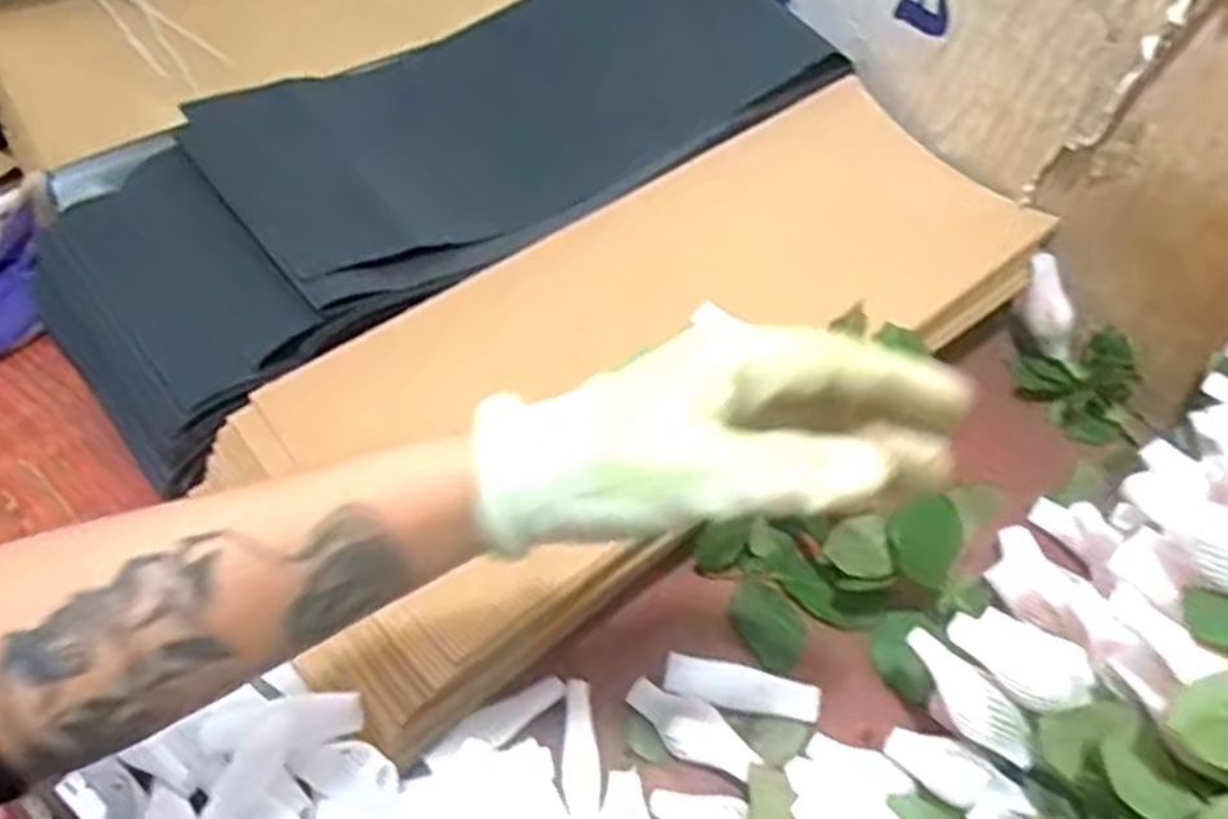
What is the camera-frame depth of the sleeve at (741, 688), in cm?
57.4
